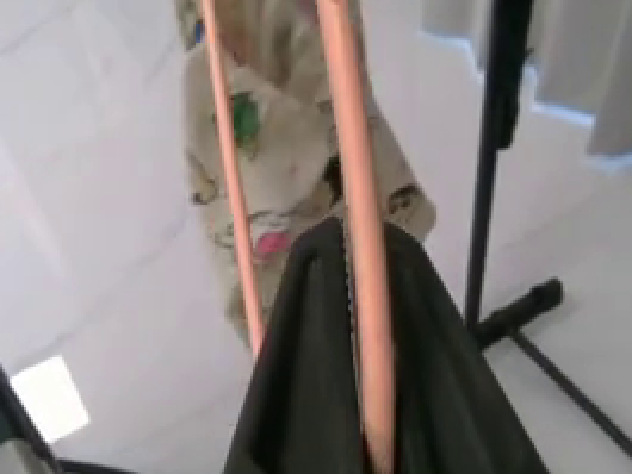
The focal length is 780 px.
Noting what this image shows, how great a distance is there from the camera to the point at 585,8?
4.866ft

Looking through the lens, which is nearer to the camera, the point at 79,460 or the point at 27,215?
the point at 79,460

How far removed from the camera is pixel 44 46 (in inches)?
79.04

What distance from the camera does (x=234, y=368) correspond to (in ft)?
4.385

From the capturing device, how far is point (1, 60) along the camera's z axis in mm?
1987

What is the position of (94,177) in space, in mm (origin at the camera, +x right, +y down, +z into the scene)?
(-485, -131, 1676)

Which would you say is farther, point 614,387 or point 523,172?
point 523,172

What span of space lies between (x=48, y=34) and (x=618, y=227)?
1490 millimetres

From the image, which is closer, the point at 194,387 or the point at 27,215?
the point at 194,387

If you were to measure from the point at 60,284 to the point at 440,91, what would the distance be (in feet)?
3.022

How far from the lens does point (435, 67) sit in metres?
1.813

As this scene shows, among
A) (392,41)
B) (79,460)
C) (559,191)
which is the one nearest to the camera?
(79,460)

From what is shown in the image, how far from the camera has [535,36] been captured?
1.653 metres

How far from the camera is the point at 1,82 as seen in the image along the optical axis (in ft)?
6.320

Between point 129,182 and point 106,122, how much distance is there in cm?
21.4

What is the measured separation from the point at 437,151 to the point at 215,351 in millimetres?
646

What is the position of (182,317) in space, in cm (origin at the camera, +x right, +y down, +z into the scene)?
(-24.8, 14.9, 141.9)

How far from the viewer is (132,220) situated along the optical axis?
158.7cm

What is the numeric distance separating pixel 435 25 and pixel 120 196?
2.789 ft

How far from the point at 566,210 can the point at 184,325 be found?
0.758 m

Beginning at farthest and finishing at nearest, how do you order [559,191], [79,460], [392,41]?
[392,41]
[559,191]
[79,460]

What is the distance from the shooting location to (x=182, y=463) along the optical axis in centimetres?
122.9

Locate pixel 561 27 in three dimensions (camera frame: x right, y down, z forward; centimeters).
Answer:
(47.5, -40.7, 152.9)
